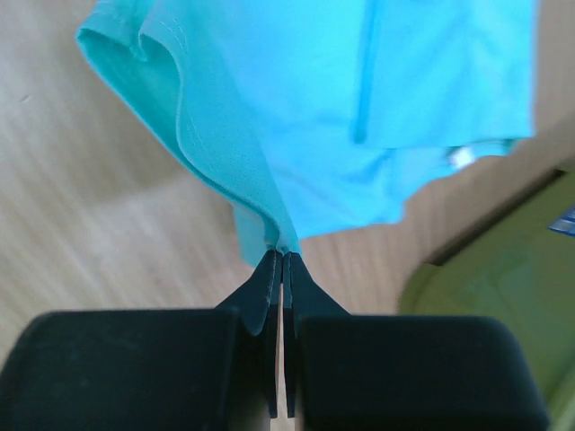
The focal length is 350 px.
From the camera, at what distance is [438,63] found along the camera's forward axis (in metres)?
0.274

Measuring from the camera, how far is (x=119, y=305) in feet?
0.763

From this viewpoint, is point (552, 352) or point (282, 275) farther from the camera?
point (552, 352)

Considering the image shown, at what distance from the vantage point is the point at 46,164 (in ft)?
0.612

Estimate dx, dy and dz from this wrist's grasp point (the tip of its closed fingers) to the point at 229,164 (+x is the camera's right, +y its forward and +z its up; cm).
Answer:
(-2.5, 1.5, 4.1)

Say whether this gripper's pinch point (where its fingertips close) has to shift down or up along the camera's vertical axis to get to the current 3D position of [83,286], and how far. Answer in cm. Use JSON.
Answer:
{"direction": "down", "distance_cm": 2.7}

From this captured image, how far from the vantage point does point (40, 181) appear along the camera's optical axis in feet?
0.616

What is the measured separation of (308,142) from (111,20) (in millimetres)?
136

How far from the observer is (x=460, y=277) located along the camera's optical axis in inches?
13.21

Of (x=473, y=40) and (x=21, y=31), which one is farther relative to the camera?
(x=473, y=40)

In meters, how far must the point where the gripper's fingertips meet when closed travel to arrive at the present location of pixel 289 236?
0.013

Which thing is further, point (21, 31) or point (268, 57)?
point (268, 57)

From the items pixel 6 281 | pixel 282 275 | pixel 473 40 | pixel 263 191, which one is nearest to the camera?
pixel 282 275

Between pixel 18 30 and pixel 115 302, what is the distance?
159 mm

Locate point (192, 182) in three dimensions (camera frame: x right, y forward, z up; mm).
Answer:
(-62, 228, 21)

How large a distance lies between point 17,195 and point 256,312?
0.575ft

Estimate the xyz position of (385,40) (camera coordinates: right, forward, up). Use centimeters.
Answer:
(6.9, 24.8, 12.4)

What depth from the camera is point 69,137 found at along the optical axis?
0.187 metres

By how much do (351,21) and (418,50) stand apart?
63 mm

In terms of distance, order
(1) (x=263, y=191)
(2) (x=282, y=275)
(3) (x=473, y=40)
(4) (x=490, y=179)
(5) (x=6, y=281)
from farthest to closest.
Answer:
(4) (x=490, y=179), (3) (x=473, y=40), (5) (x=6, y=281), (1) (x=263, y=191), (2) (x=282, y=275)

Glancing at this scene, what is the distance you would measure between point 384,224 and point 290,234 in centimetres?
19.0

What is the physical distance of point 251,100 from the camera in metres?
0.222

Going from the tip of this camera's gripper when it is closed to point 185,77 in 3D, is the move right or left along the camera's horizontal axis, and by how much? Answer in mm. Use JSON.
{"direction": "left", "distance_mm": 46}

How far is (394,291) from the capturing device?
37.2 cm

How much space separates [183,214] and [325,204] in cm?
10.4

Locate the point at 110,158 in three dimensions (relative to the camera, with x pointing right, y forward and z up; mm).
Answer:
(-102, 201, 33)

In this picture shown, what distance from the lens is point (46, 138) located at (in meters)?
0.182
